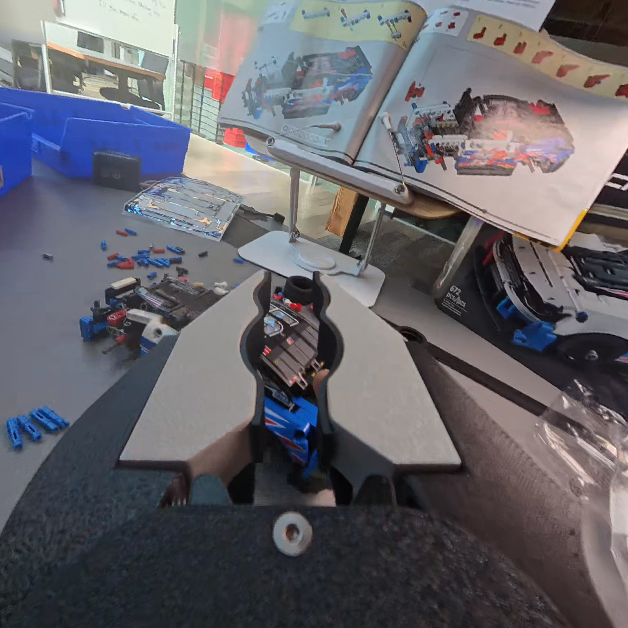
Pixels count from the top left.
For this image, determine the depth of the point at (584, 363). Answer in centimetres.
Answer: Approximately 41.5cm
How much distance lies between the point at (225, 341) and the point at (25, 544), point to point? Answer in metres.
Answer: Approximately 0.055m
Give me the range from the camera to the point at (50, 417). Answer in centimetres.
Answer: Approximately 21.4cm
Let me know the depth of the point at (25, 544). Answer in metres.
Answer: Approximately 0.050m
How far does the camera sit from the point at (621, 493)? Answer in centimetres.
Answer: Approximately 28.1cm
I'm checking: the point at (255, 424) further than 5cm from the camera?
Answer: Yes
